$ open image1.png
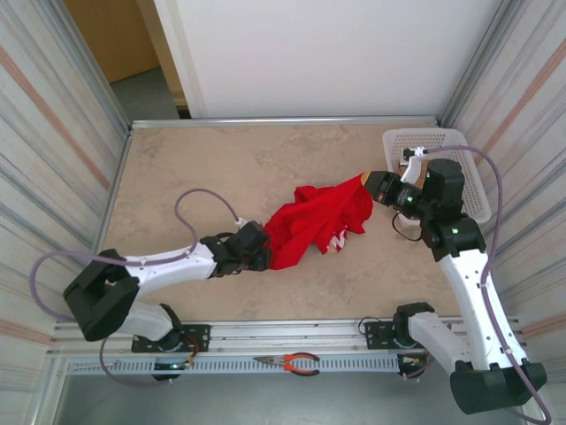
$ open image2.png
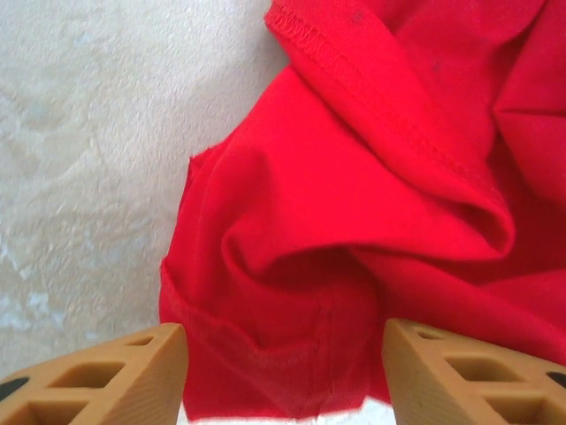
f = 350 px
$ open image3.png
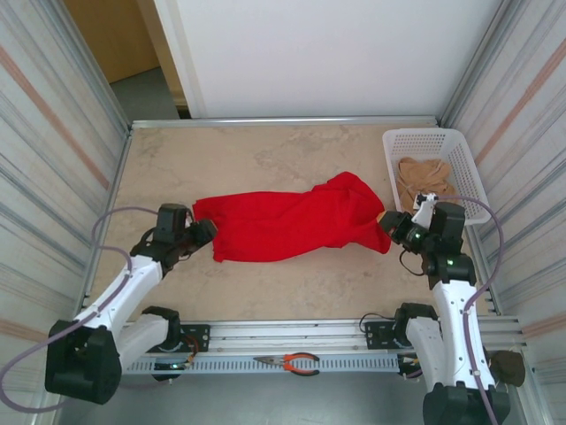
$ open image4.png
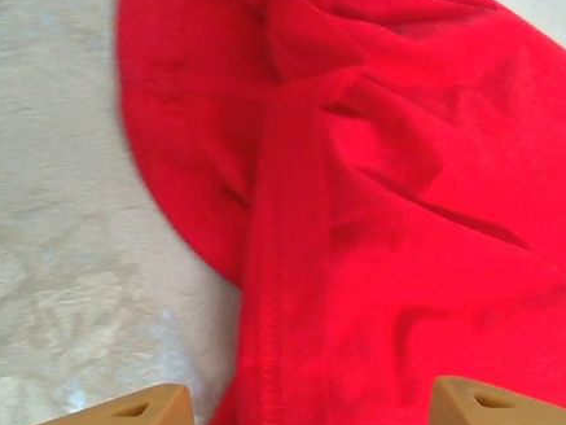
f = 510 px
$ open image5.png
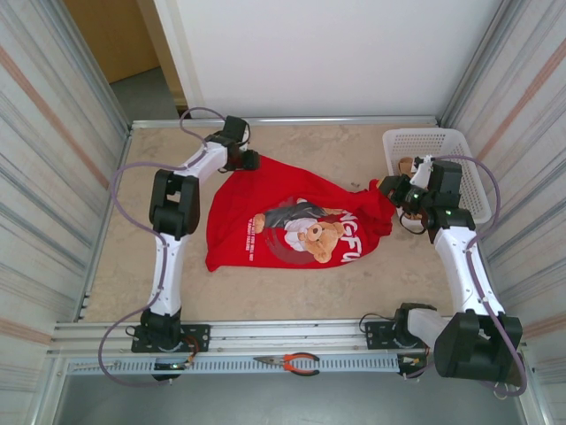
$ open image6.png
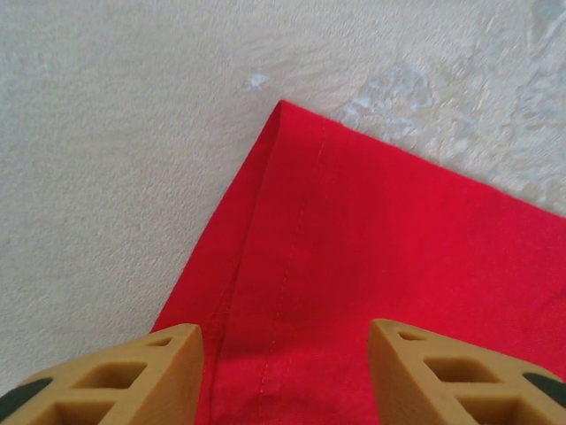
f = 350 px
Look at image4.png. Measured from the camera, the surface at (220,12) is 16.6 centimetres away.
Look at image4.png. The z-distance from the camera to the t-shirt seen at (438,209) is 17.6 centimetres.
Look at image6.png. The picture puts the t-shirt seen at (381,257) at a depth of 11.4 centimetres.
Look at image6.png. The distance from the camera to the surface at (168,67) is 10.7 centimetres.
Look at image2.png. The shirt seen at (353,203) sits 8.2 centimetres from the camera.
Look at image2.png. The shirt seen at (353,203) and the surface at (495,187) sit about 3.7 centimetres from each other.
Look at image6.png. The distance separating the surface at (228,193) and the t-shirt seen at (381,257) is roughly 5.4 centimetres.
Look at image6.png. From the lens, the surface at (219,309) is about 10.4 centimetres away.
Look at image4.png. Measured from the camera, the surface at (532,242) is 20.0 centimetres away.
